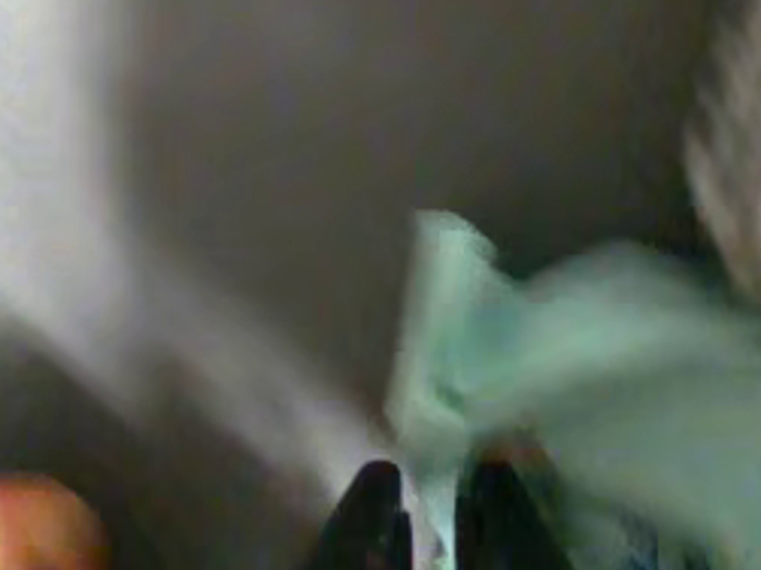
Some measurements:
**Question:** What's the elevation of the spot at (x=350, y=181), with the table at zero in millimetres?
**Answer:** 0 millimetres.

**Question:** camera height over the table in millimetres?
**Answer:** 95 millimetres.

